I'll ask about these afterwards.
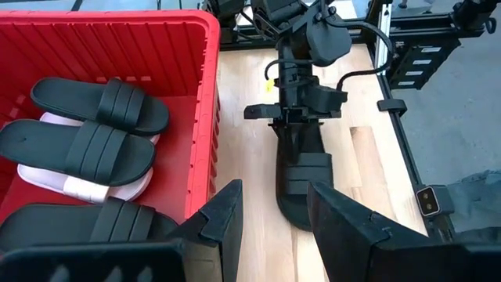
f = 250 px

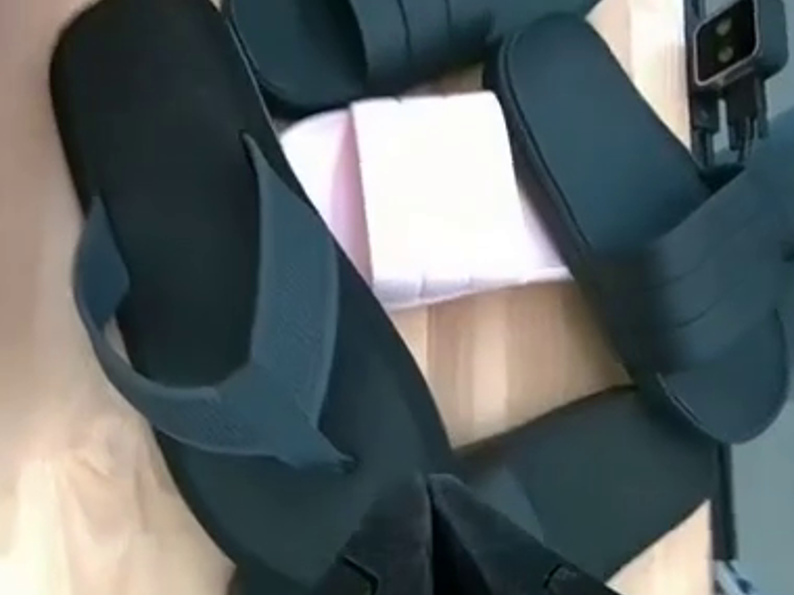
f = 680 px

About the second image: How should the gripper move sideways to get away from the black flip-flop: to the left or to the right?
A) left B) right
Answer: A)
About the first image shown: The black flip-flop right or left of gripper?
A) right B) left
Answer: B)
